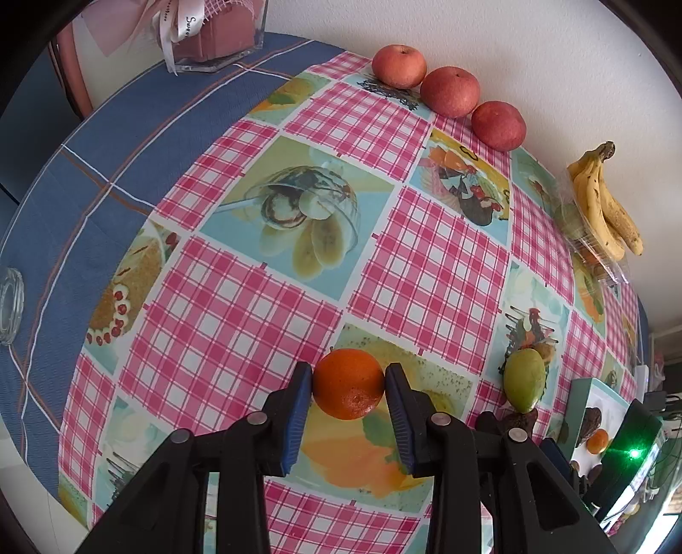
Depth of the surface at (197, 278) from the viewer? Tell me briefly. -> Its depth is about 15.6 cm.
camera to the surface at (162, 280) longer than camera to the surface at (512, 220)? Write 1 for yes and 0 for no. -> 0
Between the surface at (350, 124) and the surface at (246, 315), which is at greater depth? Tell me briefly. -> The surface at (350, 124) is further.
Pick the nearer of the surface at (235, 430) and the surface at (490, 251). Tell me briefly. -> The surface at (235, 430), I think.
Between the surface at (162, 280) and the surface at (235, 430), what's the distance? Tell me briefly. -> Around 13.6 cm, point to point.
